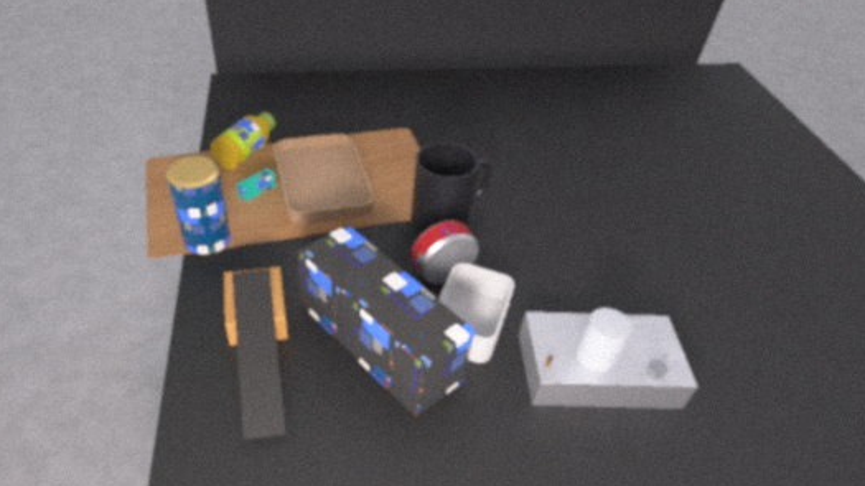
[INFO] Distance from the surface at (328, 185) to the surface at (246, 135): 15 centimeters
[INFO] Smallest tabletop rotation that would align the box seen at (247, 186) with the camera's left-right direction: 48°
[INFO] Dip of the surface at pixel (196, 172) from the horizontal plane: 1°
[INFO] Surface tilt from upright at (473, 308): 90°
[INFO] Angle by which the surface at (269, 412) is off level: 17°
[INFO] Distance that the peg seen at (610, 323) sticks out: 6 centimeters
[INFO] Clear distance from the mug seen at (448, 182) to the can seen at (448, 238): 4 centimeters
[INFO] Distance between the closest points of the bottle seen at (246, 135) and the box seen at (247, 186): 5 centimeters
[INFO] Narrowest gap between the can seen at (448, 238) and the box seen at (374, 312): 6 centimeters
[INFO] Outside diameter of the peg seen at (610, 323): 4 centimeters
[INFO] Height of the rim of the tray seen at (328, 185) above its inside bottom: 2 centimeters
